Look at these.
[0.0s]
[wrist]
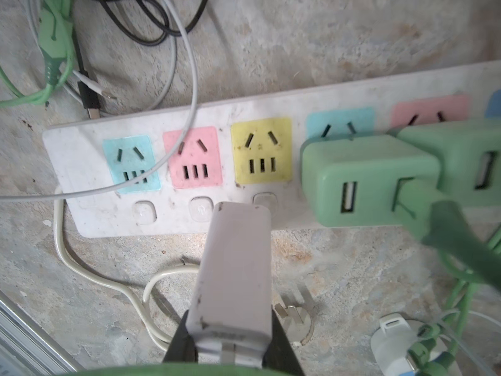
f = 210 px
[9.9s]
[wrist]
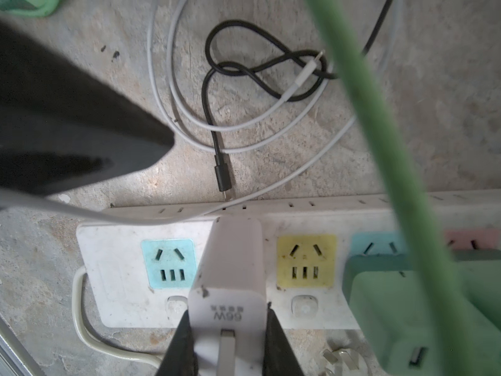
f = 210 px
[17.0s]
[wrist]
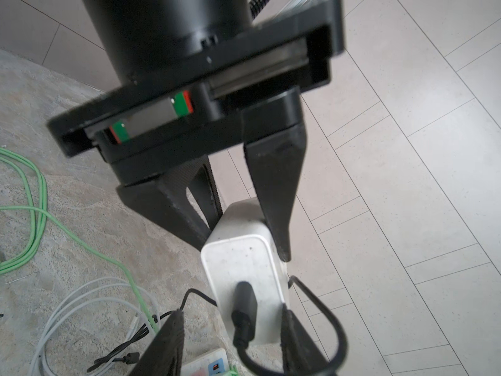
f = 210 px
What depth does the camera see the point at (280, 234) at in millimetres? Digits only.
102

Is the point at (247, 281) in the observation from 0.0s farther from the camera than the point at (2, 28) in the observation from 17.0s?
No

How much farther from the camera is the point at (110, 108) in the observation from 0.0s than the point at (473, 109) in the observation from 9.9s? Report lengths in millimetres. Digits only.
21

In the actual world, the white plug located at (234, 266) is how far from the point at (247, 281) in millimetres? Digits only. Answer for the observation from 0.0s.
6

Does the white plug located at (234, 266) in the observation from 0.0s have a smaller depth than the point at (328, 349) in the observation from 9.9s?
Yes

